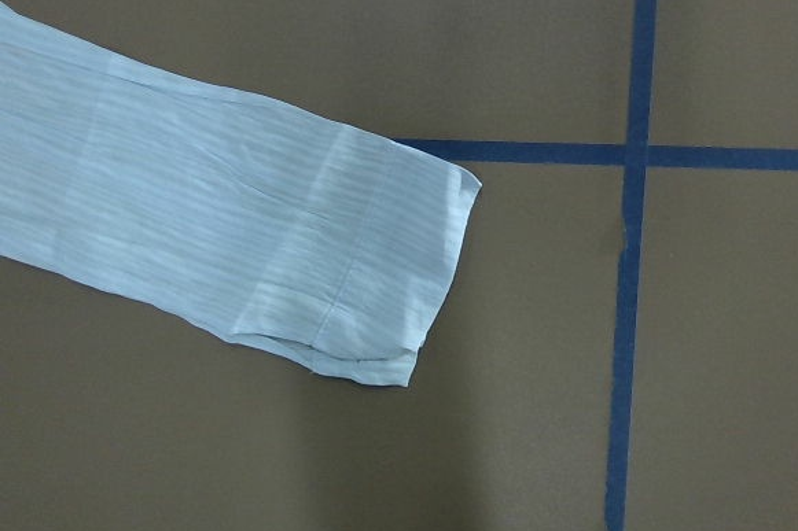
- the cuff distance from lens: 13 inches
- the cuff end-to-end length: 5 inches
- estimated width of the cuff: 2 inches
